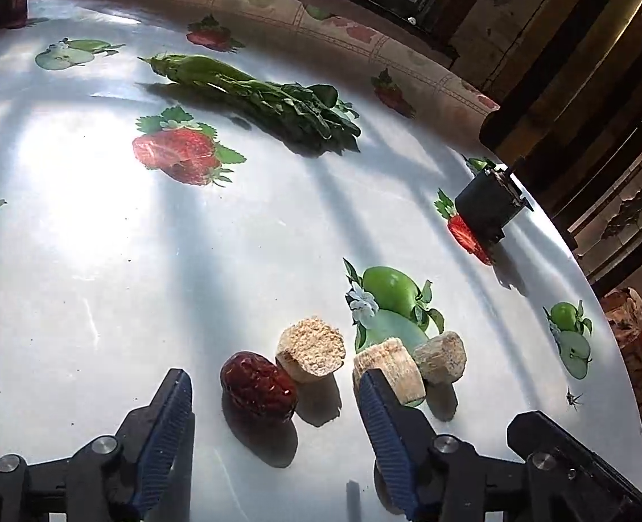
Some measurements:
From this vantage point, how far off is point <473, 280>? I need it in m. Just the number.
0.272

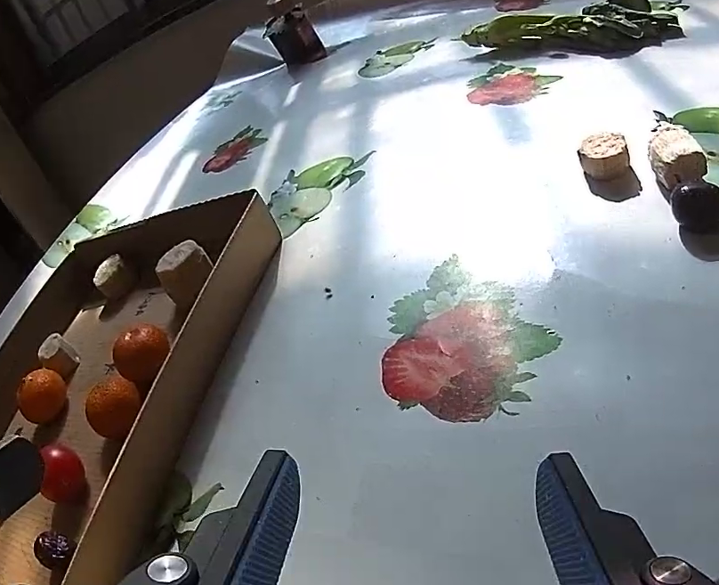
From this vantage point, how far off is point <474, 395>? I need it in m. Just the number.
0.202

